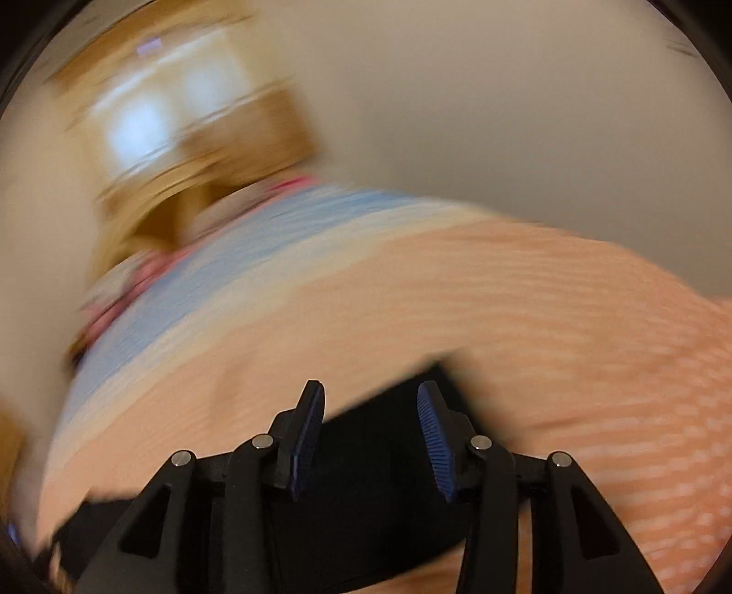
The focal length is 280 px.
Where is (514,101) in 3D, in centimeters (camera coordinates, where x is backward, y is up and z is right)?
(-70.7, 77.8, 53.1)

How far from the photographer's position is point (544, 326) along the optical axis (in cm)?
18.4

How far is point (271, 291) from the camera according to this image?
0.445 metres

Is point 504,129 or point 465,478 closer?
point 465,478

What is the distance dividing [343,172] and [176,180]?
110.5cm

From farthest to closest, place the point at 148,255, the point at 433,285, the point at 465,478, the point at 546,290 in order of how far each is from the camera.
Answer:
1. the point at 148,255
2. the point at 433,285
3. the point at 546,290
4. the point at 465,478

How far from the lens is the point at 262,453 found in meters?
0.070

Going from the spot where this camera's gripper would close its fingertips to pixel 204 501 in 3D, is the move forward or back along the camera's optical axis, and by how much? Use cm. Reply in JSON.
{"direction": "back", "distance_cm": 7.2}

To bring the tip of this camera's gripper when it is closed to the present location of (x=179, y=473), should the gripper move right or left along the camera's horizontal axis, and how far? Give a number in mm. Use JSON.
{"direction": "left", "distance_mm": 54}

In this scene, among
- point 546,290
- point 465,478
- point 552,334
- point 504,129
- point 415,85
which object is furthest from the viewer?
point 415,85

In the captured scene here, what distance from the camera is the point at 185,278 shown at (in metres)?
0.821

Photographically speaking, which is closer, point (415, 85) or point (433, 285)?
point (433, 285)

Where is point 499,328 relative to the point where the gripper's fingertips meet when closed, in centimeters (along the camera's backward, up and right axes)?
(-7.1, 2.5, 9.9)

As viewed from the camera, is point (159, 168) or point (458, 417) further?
point (159, 168)

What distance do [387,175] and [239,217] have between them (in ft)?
3.253

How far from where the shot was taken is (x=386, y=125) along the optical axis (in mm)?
1395

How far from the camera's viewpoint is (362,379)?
0.216 m

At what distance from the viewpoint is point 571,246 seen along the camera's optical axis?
247 millimetres

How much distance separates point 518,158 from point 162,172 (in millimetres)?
1911

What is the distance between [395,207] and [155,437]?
569mm

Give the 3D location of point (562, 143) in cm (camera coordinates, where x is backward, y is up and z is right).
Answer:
(-66.0, 58.2, 66.4)

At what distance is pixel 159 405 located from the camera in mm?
315

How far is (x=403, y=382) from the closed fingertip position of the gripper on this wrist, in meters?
0.074

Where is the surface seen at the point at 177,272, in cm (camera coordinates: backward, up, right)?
(-96.2, 17.2, -79.1)

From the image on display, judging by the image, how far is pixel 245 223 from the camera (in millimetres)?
1041

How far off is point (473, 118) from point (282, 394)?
1.236 meters

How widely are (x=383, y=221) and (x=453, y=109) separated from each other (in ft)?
3.070
